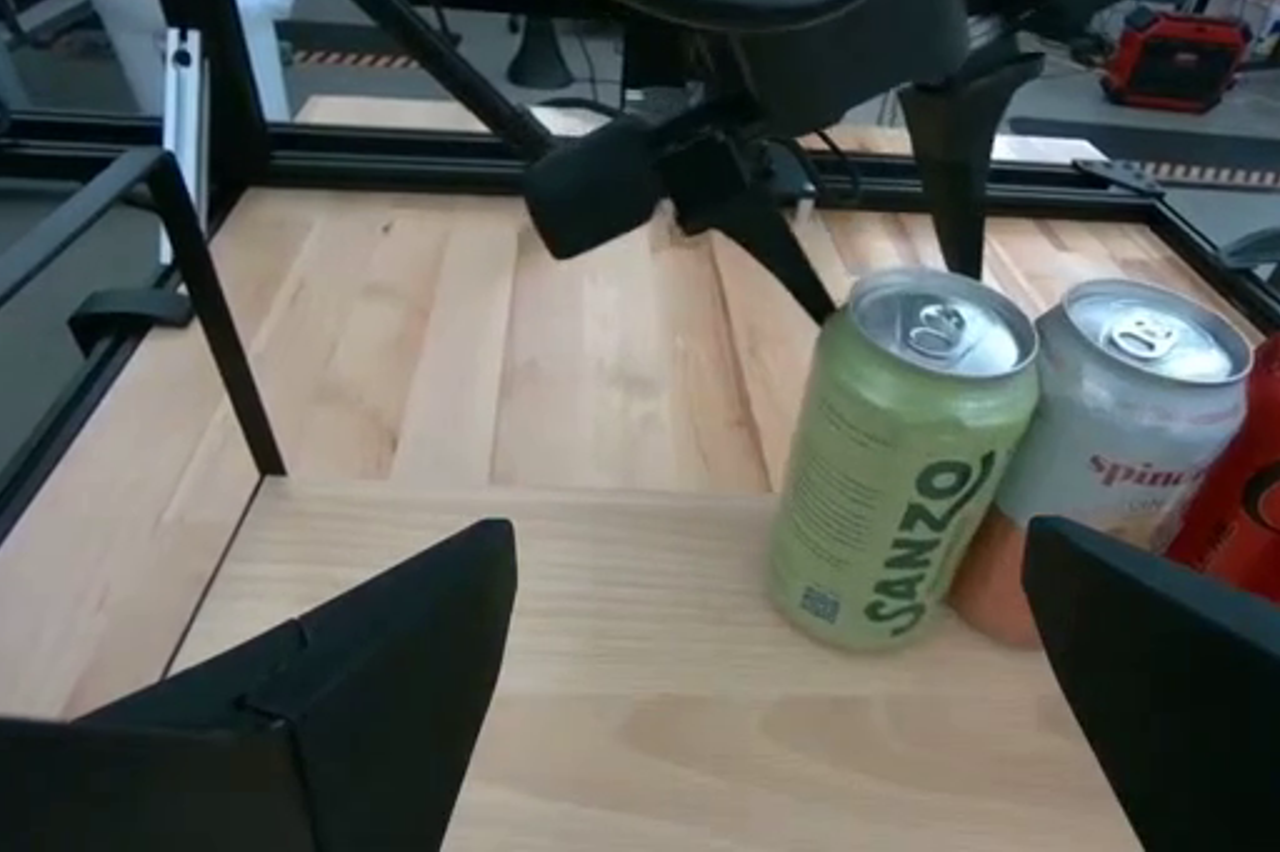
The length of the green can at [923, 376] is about 0.133 meters.
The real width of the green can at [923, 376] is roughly 0.062 meters.
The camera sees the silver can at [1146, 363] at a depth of 0.233 meters.
